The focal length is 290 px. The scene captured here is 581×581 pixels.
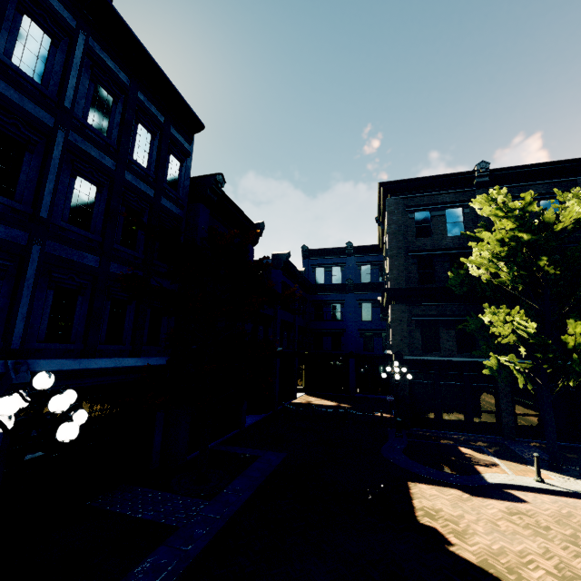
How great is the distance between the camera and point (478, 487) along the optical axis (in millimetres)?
9625

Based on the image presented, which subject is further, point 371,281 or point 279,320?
point 371,281

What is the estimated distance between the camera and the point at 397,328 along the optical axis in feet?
56.6

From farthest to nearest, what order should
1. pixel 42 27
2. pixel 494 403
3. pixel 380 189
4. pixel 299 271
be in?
1. pixel 299 271
2. pixel 380 189
3. pixel 494 403
4. pixel 42 27

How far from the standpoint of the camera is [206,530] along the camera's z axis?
6.69 metres

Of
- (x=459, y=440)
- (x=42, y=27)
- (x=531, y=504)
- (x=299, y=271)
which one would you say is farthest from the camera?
(x=299, y=271)

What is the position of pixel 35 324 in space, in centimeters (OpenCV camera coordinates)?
(-590, 79, 673)

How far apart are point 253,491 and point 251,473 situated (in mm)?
1290

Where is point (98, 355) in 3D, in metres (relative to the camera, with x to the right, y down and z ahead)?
(-5.43, 1.83, 8.21)

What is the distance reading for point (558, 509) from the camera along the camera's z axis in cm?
838

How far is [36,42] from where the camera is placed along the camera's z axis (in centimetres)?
692

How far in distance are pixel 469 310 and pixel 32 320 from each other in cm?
1896

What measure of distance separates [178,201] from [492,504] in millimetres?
14561

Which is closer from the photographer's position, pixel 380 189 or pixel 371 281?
pixel 380 189

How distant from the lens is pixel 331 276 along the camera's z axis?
31125mm

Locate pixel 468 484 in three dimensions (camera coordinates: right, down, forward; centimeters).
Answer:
(596, 648, 971)

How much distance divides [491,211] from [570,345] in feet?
18.7

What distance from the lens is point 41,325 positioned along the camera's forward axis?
6.81 m

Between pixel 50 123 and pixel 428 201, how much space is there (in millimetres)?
18580

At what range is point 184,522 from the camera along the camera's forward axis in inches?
275

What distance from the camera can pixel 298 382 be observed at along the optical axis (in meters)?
28.2

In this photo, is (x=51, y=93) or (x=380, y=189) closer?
(x=51, y=93)

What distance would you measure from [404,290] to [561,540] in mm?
11934
